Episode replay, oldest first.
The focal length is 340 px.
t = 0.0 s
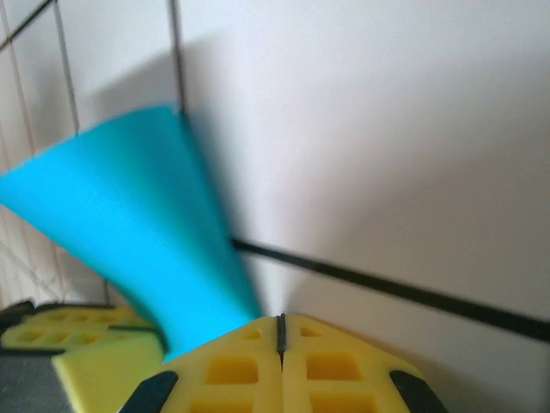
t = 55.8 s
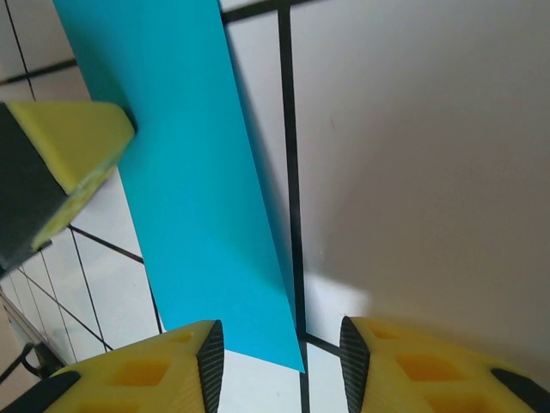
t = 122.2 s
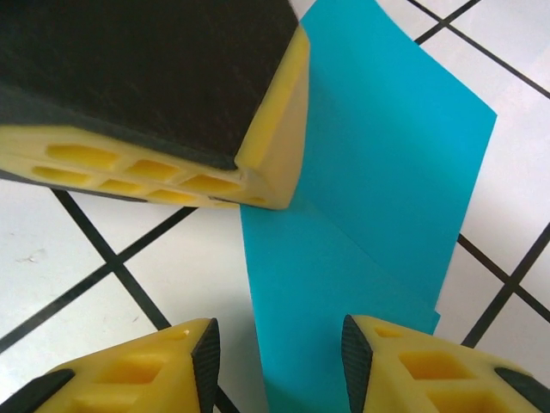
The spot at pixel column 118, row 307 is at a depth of 10.8 cm.
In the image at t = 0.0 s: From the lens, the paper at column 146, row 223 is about 9.6 cm away.
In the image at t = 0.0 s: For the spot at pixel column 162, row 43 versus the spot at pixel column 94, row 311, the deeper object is the spot at pixel column 94, row 311.
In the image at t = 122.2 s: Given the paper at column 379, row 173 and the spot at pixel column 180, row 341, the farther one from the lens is the paper at column 379, row 173.
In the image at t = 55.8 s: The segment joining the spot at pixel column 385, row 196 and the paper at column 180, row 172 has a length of 8.2 cm.
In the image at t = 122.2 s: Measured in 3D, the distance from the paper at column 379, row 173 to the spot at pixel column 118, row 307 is 10.6 cm.
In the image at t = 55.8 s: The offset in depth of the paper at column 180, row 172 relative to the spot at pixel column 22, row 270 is -26.8 cm.
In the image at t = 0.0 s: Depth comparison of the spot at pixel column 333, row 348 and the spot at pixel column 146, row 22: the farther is the spot at pixel column 146, row 22.
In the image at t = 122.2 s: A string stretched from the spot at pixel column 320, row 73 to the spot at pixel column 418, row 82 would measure 4.7 cm.
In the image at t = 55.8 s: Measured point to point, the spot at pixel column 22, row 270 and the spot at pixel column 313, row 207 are 44.0 cm apart.
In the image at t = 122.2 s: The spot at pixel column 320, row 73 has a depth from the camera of 15.0 cm.
